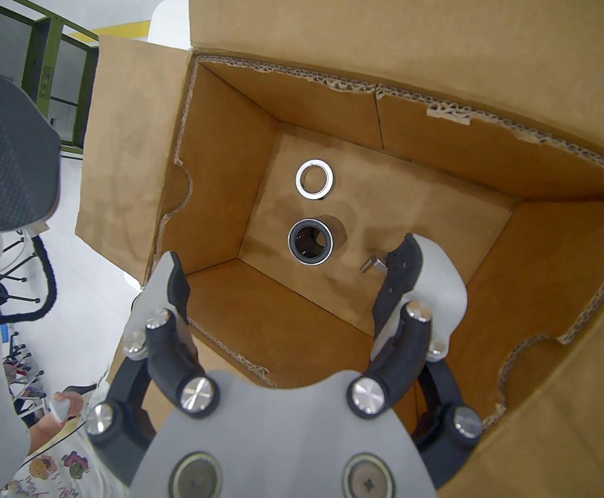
Tell me how far it is between the black cylindrical bearing at (310, 242) and the spot at pixel (83, 45).
A: 44.3 inches
B: 71.6 inches
C: 115.8 inches

B: 71.6 inches

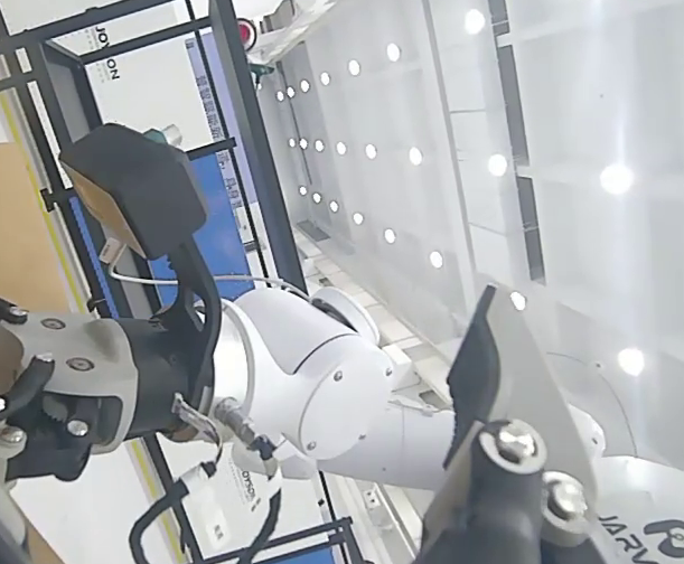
Tell me how far it is between the spot at pixel (430, 297) and the spot at pixel (577, 313).
A: 64.2 inches
B: 125.5 inches
C: 245.4 inches

A: 64.2 inches

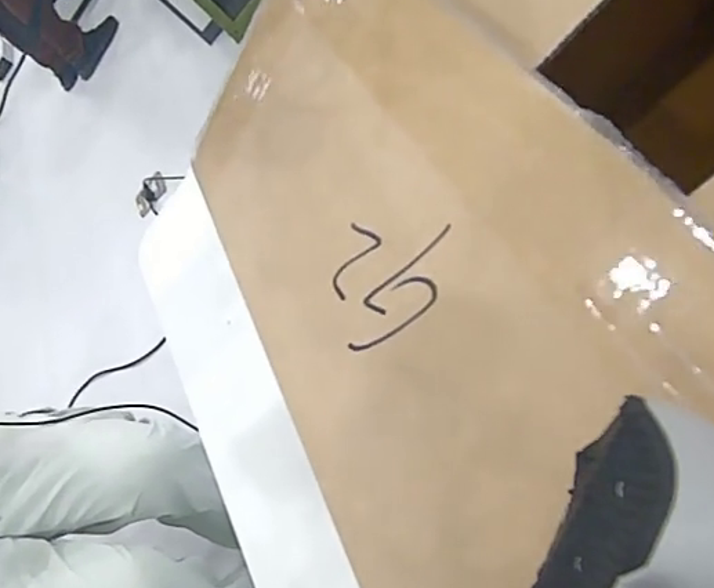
Tell me how far it is between the spot at pixel (108, 511) and the spot at pixel (263, 441).
A: 88.4 inches
B: 30.7 inches
C: 52.1 inches
D: 18.1 inches

D: 18.1 inches

